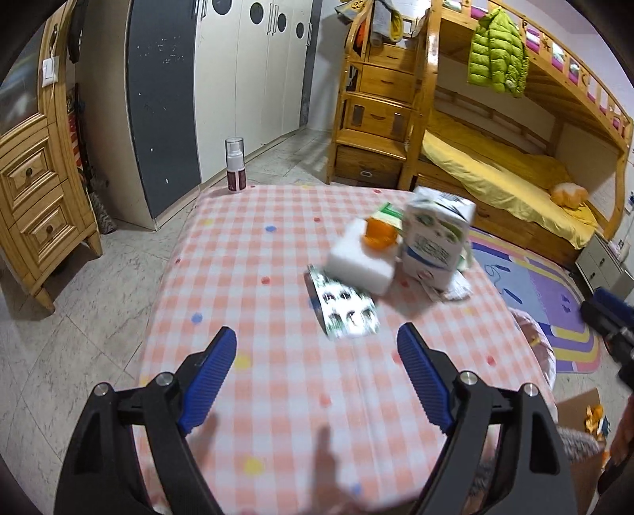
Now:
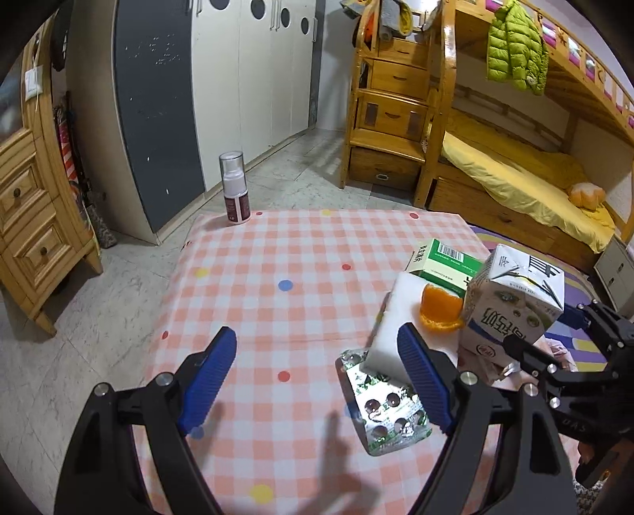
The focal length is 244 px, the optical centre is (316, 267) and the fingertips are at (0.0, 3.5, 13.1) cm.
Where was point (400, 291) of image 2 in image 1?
[352, 228]
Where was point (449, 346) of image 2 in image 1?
[387, 260]
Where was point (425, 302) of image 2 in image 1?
[367, 230]
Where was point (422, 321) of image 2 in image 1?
[365, 241]
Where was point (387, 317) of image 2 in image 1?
[340, 239]
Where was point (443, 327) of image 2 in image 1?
[379, 242]
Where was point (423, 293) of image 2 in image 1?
[366, 224]
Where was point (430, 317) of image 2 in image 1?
[370, 237]
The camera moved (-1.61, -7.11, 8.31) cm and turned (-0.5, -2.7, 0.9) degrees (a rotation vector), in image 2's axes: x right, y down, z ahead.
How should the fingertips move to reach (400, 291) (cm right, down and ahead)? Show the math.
Same point in image 1: (352, 228)
Lens distortion: small
Without the rotation = (352, 228) rotated by (0.5, 2.7, -0.9) degrees = (363, 225)
Parallax in y = 225 - 291 = -66 px
Pixels from centre = 225 - 267 = -42 px
Depth = (focal length * move down - pixels from centre * move ahead) / parallax = (244 * (-7.11) - (-42) * 8.31) / (-66) = (-1734.84 - (-349.02)) / (-66) = -1385.82 / (-66) = 21.0 cm
Right of the camera ~ 7.5 cm
Down from the camera ~ 2.1 cm
From the fingertips = (right, down, depth) - fingertips = (7.5, 2.1, 21.0) - (0.0, 3.5, 13.1) = (7.5, -1.4, 7.9) cm
Between the fingers? no
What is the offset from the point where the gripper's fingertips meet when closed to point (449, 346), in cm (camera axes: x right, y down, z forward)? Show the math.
Same point in image 1: (387, 260)
Lens distortion: too large to triangulate
Estimated depth ~ 16.1 cm
Right of the camera ~ 10.2 cm
Down from the camera ~ 6.0 cm
From the fingertips = (right, down, depth) - fingertips = (10.2, 6.0, 16.1) - (0.0, 3.5, 13.1) = (10.2, 2.5, 3.0) cm
Between the fingers? no
